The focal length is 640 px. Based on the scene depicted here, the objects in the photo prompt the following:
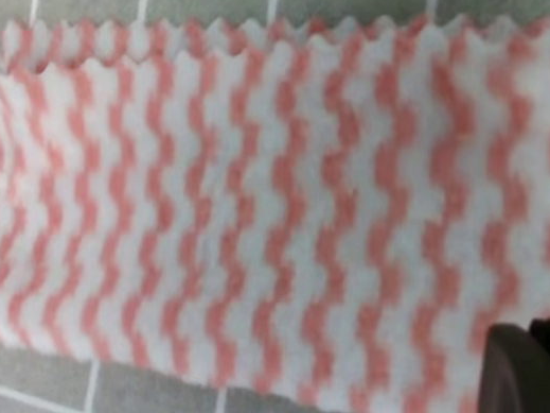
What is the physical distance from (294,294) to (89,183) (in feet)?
0.274

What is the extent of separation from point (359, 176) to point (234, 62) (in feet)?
0.178

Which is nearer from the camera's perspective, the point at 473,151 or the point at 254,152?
the point at 473,151

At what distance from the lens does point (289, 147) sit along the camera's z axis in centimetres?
19.3

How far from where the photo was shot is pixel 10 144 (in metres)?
0.236

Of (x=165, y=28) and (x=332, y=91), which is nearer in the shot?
(x=332, y=91)

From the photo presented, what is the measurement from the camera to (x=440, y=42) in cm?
17.9

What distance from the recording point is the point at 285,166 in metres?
0.193

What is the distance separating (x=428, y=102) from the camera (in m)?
0.179

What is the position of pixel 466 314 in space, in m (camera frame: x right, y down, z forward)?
(0.050, 0.028, 0.170)

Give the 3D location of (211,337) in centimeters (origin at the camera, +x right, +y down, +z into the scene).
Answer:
(-1.9, 3.8, 18.8)

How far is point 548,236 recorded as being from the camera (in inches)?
6.45

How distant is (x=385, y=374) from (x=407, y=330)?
1.3 centimetres

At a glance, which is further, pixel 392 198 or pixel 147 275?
pixel 147 275

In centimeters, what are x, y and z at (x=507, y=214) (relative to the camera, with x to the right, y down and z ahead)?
(6.0, 0.2, 16.8)

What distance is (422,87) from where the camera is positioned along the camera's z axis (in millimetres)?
180

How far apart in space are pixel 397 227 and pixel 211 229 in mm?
58

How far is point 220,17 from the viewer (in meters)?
0.207

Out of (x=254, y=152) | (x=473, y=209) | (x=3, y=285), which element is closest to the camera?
(x=473, y=209)

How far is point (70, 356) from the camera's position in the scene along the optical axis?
0.203 m

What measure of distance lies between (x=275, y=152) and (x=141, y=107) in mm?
50

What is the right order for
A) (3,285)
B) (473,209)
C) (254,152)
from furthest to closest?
(3,285), (254,152), (473,209)
